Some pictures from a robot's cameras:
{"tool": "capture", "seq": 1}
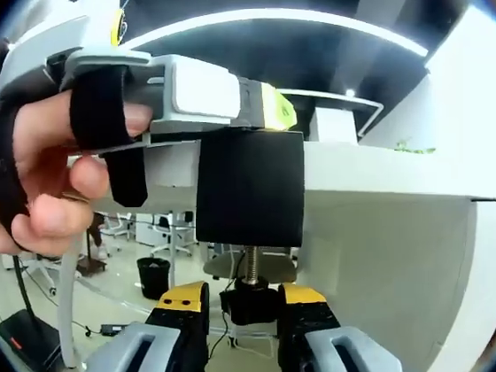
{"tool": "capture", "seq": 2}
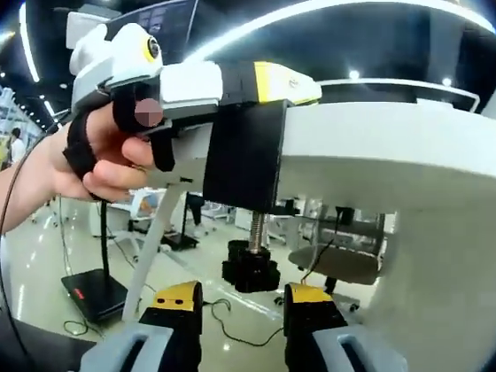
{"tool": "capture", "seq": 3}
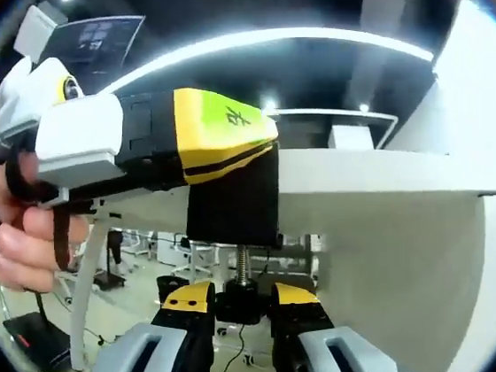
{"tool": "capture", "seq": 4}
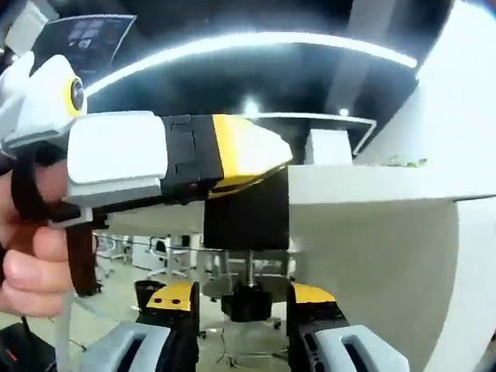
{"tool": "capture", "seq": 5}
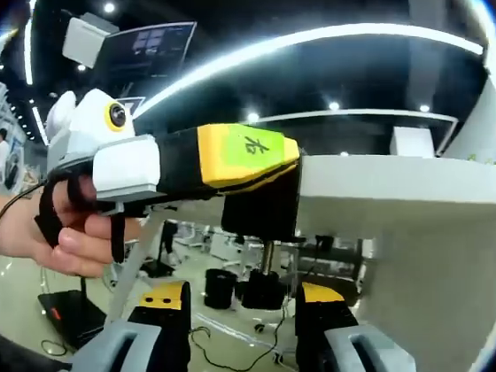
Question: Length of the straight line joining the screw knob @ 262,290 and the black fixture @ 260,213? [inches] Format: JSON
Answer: {"estimate_in": 2.1}

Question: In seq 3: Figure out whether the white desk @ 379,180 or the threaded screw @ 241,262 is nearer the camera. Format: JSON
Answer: {"estimate": "white desk"}

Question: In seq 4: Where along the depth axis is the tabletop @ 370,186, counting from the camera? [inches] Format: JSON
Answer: {"estimate_in": 4.0}

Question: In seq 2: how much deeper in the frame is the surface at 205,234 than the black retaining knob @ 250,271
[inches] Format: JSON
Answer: {"estimate_in": 101.8}

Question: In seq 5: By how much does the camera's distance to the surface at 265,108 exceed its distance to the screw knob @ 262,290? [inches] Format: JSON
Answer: {"estimate_in": 131.6}

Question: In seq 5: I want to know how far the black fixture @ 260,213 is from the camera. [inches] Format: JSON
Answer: {"estimate_in": 4.2}

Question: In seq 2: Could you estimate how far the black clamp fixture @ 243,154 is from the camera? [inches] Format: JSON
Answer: {"estimate_in": 3.6}

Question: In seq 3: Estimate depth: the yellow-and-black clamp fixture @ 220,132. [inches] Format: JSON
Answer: {"estimate_in": 2.6}

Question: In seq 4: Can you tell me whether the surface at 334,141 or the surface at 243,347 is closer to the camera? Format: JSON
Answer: {"estimate": "surface at 243,347"}

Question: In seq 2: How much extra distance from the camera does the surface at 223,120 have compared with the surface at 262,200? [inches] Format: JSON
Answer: {"estimate_in": 0.9}

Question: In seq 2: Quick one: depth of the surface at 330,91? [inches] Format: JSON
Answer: {"estimate_in": 121.1}

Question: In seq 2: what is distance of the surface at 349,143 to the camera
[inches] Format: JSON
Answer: {"estimate_in": 2.4}

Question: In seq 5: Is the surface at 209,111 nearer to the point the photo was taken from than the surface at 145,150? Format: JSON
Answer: {"estimate": false}

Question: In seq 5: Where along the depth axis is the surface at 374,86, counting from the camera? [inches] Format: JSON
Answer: {"estimate_in": 86.6}

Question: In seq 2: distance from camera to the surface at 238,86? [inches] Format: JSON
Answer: {"estimate_in": 3.6}

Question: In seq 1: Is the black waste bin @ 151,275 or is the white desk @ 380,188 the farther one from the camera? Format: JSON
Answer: {"estimate": "black waste bin"}

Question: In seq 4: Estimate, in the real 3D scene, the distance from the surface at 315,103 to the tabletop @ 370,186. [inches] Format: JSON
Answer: {"estimate_in": 138.9}

